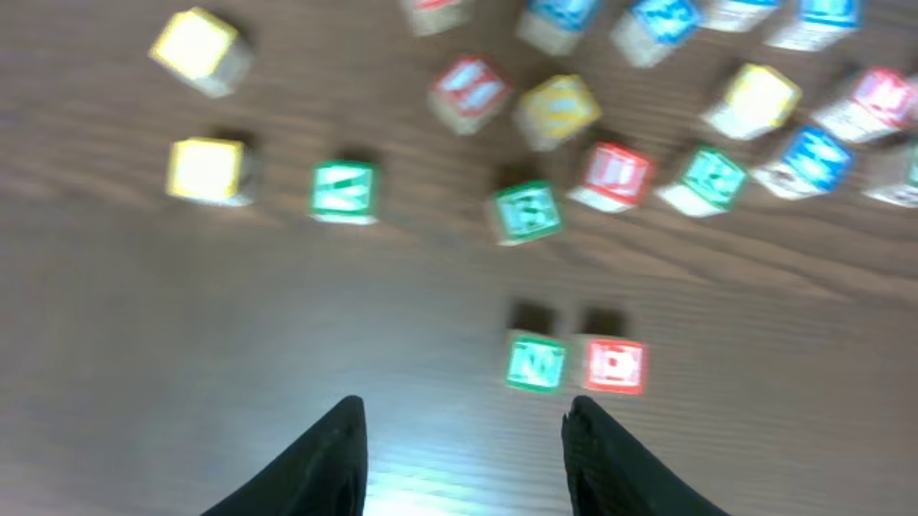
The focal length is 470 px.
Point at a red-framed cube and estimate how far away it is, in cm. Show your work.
Position in the image: (617, 356)
Opposite edges: (609, 392), (615, 338)
Size in the image = sqrt((615 - 609)^2 + (392 - 338)^2) = 54 px
Actual size ≈ 3.1 cm
Distance from the camera = focal length * actual size / size in the image = 470 * 3.1 / 54 = 27.0 cm
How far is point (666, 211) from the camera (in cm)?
30.3
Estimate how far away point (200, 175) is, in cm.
25.3
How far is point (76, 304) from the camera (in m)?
0.274
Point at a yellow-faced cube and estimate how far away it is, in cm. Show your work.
Position in the image: (208, 164)
Opposite edges: (208, 202), (214, 139)
Size in the image = sqrt((214 - 208)^2 + (202 - 139)^2) = 63 px
Actual size ≈ 3.5 cm
Distance from the camera = focal length * actual size / size in the image = 470 * 3.5 / 63 = 26.1 cm
